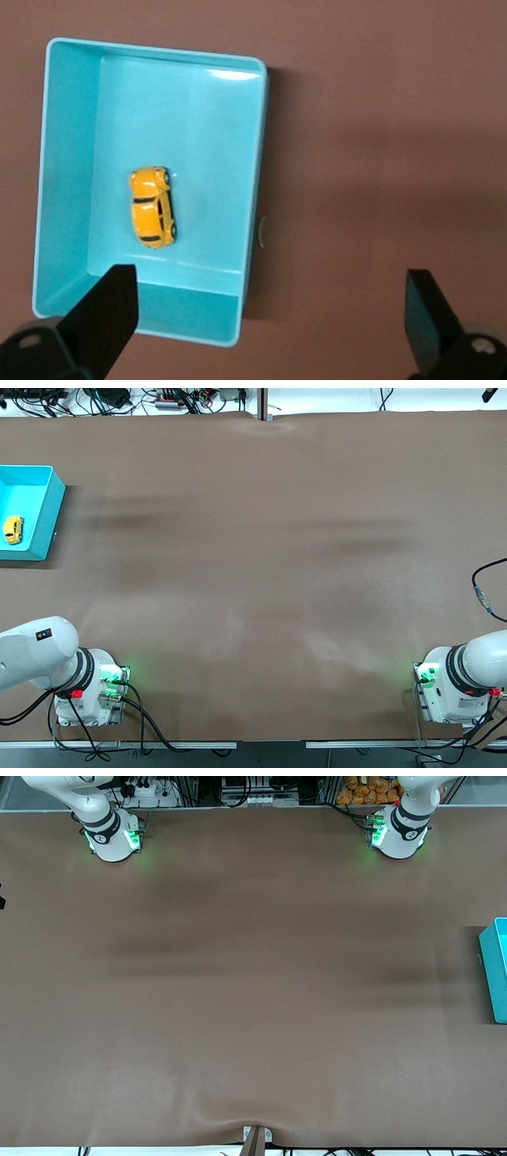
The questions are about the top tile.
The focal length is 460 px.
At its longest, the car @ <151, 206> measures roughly 10.6 centimetres.
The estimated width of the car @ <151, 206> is 4.8 centimetres.
